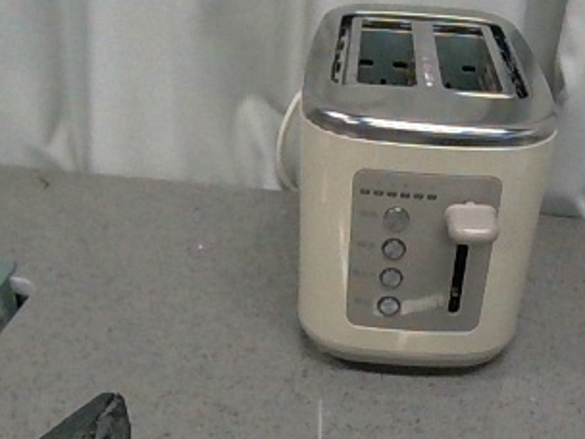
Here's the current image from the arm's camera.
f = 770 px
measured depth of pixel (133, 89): 73.7 centimetres
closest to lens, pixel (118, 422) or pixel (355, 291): pixel (118, 422)
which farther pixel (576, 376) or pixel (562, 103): pixel (562, 103)
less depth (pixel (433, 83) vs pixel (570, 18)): pixel (433, 83)
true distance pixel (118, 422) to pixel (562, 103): 60.2 centimetres
